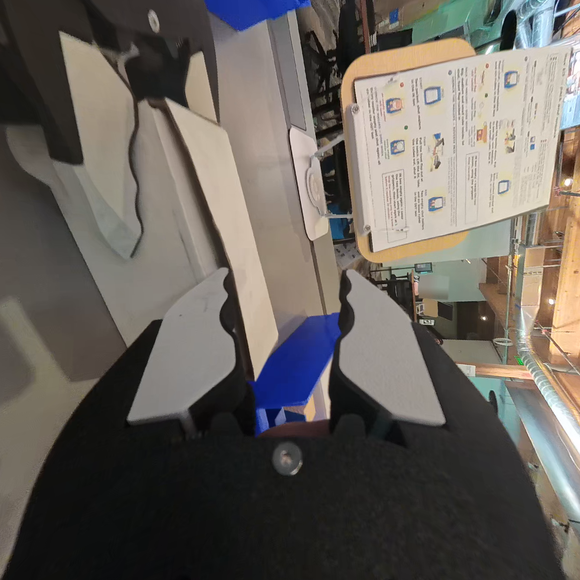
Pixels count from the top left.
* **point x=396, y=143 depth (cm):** 42.5
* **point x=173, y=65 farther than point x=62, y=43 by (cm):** 5.0
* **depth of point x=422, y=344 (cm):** 8.1
